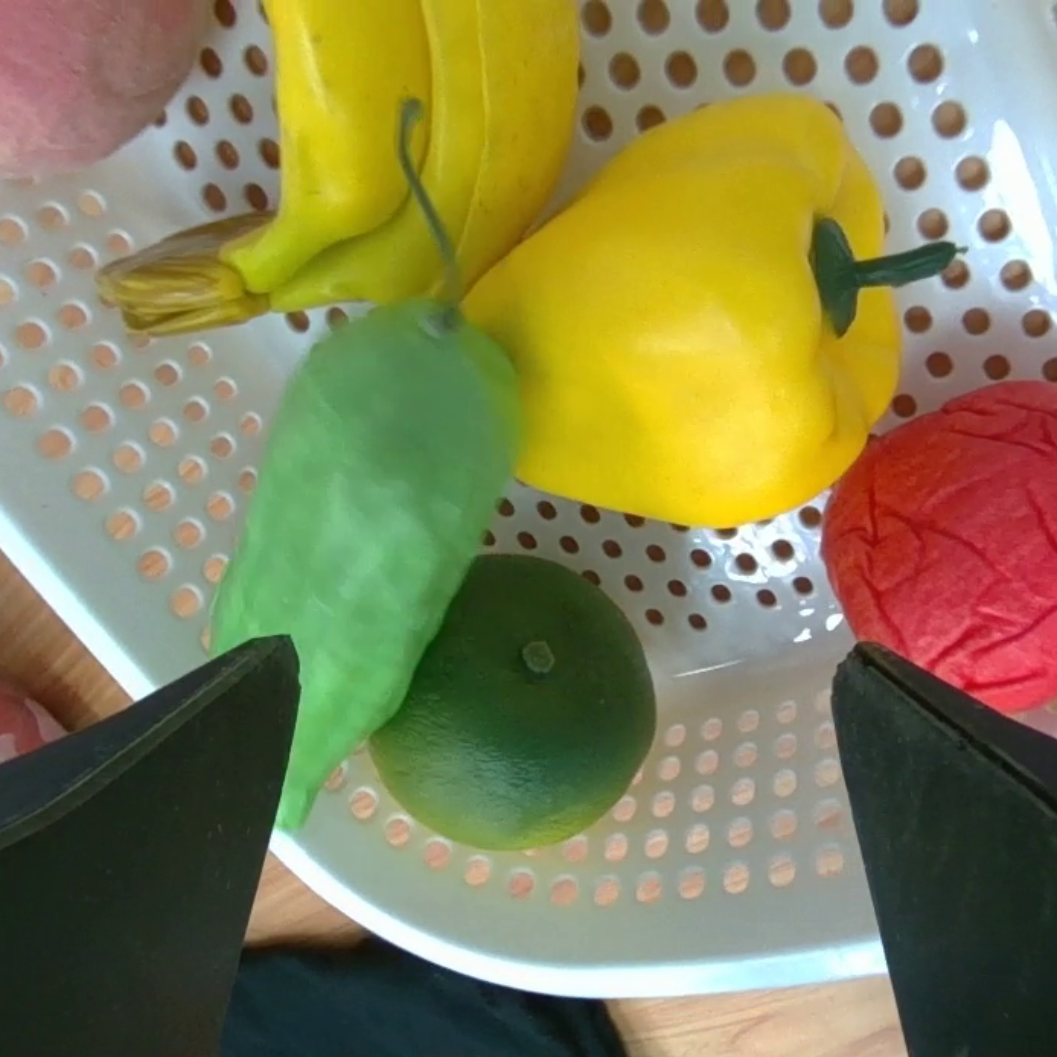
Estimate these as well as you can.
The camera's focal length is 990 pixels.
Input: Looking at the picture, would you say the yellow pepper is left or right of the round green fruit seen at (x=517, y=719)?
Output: right
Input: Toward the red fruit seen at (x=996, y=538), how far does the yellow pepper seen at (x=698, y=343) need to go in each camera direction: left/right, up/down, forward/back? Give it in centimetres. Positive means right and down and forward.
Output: 5.7, 3.1, 1.8
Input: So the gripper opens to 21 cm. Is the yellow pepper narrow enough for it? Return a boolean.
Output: true
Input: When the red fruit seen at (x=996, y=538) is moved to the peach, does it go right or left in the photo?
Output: left
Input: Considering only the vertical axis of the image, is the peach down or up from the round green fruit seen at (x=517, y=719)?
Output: up
